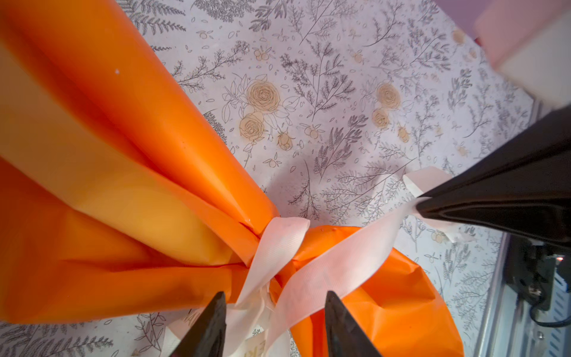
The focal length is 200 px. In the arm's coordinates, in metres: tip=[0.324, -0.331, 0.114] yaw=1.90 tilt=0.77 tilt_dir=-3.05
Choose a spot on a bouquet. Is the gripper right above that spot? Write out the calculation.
Bouquet: pixel (139, 148)
Spot straight below the gripper: (263, 290)
Gap right in the picture ≈ -0.068 m
Gap up in the picture ≈ 0.069 m
Picture right, in the arm's axes = (cos(yaw), sin(yaw)) = (cos(1.90), sin(1.90)) = (-0.323, 0.946)
Picture up, in the arm's axes = (-sin(yaw), cos(yaw)) = (-0.946, -0.323)
Move = gap right × picture right + gap up × picture up = -0.068 × (-0.323, 0.946) + 0.069 × (-0.946, -0.323) = (-0.043, -0.087) m
Goal = tip + move = (0.324, -0.331) + (-0.043, -0.087) = (0.281, -0.418) m
Distance to move = √((-0.043)² + (-0.087)²) = 0.097 m
Lined up (within 0.02 m)? 0.097 ≥ 0.02, so no
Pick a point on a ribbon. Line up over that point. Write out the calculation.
Ribbon: pixel (277, 244)
Spot straight below the gripper: (263, 290)
Gap right in the picture ≈ 0.007 m
Gap up in the picture ≈ 0.025 m
Picture right, in the arm's axes = (cos(yaw), sin(yaw)) = (cos(1.90), sin(1.90)) = (-0.323, 0.946)
Picture up, in the arm's axes = (-sin(yaw), cos(yaw)) = (-0.946, -0.323)
Move = gap right × picture right + gap up × picture up = 0.007 × (-0.323, 0.946) + 0.025 × (-0.946, -0.323) = (-0.026, -0.001) m
Goal = tip + move = (0.324, -0.331) + (-0.026, -0.001) = (0.298, -0.332) m
Distance to move = √((-0.026)² + (-0.001)²) = 0.026 m
Already lined up (within 0.02 m)? 0.026 ≥ 0.02, so no
